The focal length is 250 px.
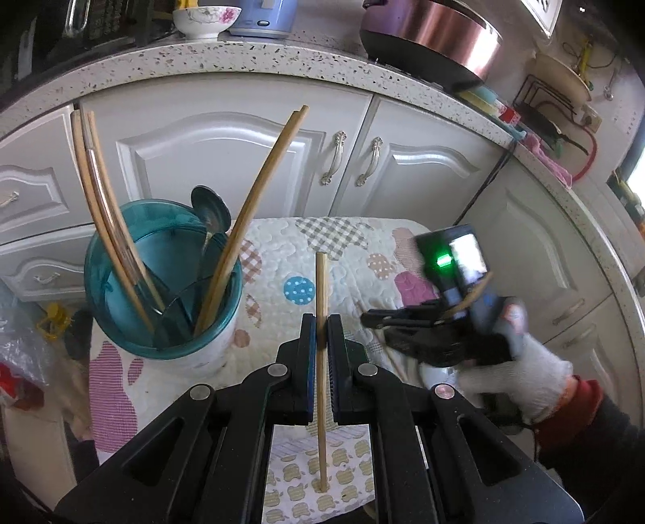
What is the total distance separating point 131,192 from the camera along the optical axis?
308 mm

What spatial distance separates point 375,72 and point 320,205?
0.893 feet

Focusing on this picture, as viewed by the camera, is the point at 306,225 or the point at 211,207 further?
the point at 306,225

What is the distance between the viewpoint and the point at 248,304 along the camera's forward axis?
0.284 meters

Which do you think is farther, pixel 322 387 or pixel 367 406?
pixel 322 387

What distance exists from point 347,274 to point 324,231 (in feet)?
0.266

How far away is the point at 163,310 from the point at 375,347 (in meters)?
0.238

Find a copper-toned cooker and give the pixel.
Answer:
[435, 36]

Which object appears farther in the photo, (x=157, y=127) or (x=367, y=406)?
(x=157, y=127)

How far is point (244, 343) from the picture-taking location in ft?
0.831

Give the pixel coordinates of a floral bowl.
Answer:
(203,22)

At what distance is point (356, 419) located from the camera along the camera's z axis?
67 millimetres

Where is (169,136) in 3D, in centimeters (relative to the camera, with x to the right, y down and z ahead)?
(-20.9, -17.8, 27.0)

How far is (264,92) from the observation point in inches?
10.38

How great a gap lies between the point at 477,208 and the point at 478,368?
59.8cm

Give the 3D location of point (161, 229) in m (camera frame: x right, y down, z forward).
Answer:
(-0.134, -0.029, 0.180)

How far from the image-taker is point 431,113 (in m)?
0.345

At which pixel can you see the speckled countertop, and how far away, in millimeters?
(281,60), 220 millimeters

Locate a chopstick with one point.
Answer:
[321, 362]

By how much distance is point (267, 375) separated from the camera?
76mm

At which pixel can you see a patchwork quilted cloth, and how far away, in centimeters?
(346, 250), 37.6 centimeters

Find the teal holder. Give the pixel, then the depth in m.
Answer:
[163,277], 0.187 m

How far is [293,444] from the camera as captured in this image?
0.648 ft
